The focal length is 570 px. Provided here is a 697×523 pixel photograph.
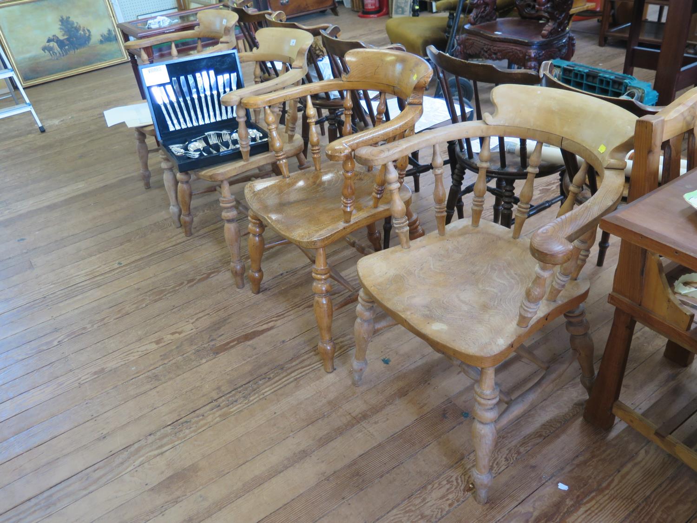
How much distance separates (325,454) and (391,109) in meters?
1.47

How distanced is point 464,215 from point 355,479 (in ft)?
4.59

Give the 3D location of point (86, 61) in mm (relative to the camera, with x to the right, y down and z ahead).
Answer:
(-2517, -1917, 5422)

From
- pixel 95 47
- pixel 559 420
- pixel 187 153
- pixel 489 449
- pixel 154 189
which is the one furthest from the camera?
pixel 95 47

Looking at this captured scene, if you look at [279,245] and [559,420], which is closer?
[559,420]

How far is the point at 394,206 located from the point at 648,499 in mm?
942

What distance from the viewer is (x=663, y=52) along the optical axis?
2.95m

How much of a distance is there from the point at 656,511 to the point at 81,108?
4595mm

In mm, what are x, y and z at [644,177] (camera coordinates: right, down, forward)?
(602, -170, 1150)

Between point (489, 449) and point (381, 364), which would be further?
point (381, 364)

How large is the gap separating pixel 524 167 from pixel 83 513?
162 cm

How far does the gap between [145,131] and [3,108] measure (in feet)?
8.88

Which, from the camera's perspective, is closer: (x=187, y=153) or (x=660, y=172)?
(x=660, y=172)

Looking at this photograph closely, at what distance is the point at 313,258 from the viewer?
81.2 inches

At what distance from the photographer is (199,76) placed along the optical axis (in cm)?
229

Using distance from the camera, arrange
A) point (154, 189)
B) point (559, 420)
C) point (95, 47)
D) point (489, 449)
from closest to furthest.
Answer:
1. point (489, 449)
2. point (559, 420)
3. point (154, 189)
4. point (95, 47)

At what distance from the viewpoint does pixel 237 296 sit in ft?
7.22

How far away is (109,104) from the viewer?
177 inches

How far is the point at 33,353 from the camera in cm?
201

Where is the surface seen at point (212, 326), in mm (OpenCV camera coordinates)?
(-496, 236, 2062)

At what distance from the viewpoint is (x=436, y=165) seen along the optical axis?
1.44 m

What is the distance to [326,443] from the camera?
1.58 meters

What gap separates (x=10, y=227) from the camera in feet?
9.38
